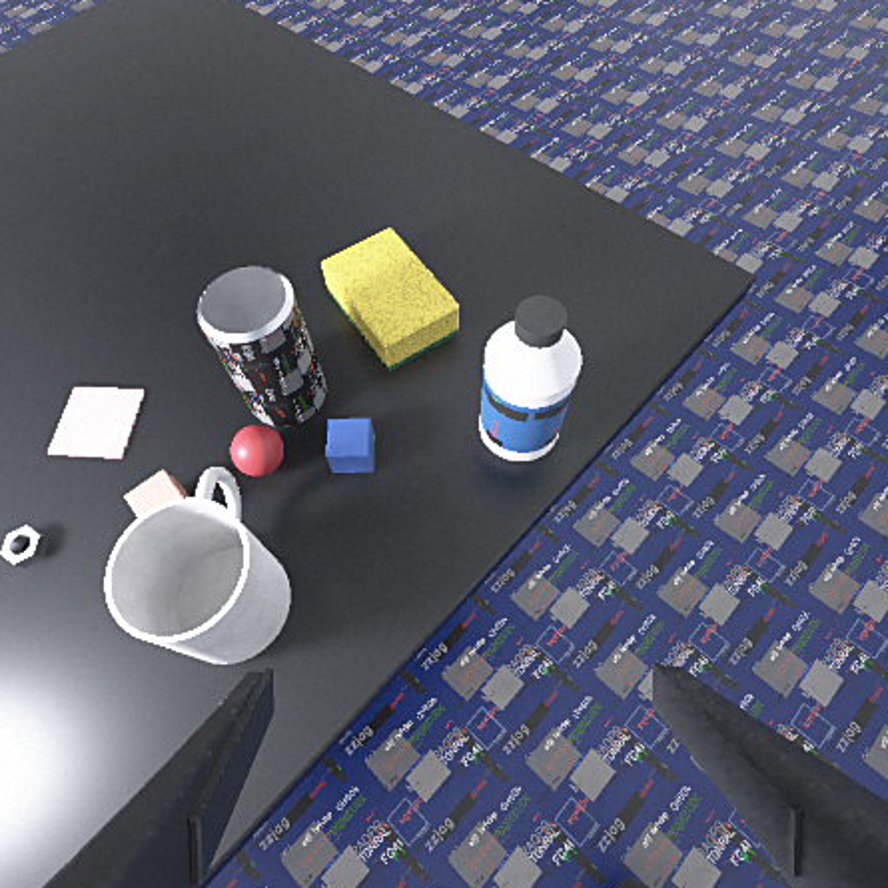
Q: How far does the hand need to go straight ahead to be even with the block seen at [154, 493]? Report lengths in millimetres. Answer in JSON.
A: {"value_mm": 319}
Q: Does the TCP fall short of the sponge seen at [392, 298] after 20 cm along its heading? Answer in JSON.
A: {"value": true}
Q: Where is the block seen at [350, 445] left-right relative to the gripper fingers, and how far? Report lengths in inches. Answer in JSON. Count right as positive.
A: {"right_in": -2.0}
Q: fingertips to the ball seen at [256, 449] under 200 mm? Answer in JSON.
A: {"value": false}
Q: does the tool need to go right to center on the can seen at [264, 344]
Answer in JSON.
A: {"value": false}
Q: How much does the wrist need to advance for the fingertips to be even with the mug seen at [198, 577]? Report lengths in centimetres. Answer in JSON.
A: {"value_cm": 31.4}
